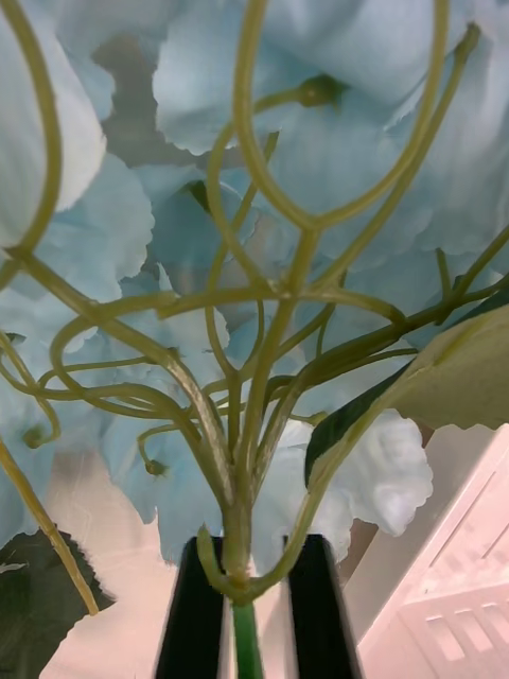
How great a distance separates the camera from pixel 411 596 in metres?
0.248

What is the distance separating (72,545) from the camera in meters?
0.154

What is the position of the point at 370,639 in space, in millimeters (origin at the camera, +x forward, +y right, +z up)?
(186, 55, -134)

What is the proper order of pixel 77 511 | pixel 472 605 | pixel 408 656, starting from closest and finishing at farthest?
pixel 77 511 → pixel 408 656 → pixel 472 605

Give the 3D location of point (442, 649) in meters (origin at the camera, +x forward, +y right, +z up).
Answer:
(0.235, 0.110, -0.176)

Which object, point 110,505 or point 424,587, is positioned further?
point 424,587

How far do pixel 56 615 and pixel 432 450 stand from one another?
0.156 metres

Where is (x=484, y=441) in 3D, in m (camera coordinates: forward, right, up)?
(0.143, 0.081, -0.035)

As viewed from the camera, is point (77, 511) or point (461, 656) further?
point (461, 656)

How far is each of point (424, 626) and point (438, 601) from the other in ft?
0.076

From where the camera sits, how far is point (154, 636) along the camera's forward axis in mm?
200

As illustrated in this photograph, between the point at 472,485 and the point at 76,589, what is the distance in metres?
0.155

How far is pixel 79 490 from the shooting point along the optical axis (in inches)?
5.63

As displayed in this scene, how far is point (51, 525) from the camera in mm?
144

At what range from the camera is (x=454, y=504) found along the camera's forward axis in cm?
15.1

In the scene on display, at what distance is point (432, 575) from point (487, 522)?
0.149 feet

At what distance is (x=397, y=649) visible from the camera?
0.224 metres

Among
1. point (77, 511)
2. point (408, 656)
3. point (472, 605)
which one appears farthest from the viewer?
point (472, 605)

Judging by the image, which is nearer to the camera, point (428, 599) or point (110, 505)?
point (110, 505)

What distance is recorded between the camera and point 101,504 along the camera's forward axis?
149 mm

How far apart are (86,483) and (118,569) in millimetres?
52

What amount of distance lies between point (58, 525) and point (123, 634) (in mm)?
83

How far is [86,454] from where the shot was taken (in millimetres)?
131
